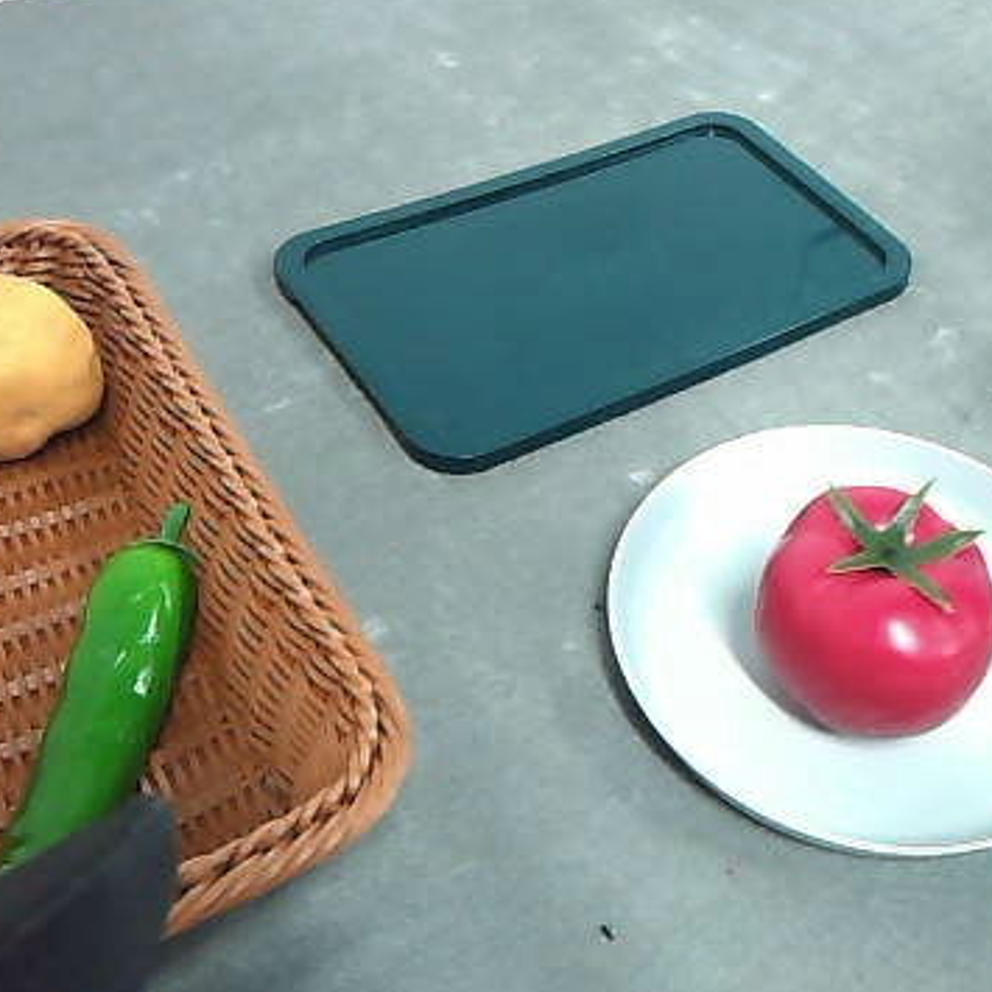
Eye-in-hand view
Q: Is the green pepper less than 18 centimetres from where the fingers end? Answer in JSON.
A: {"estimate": false}
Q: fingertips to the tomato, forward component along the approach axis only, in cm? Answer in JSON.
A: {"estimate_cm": 26.9}
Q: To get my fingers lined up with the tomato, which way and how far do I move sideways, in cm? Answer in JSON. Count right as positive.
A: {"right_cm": 7.1}
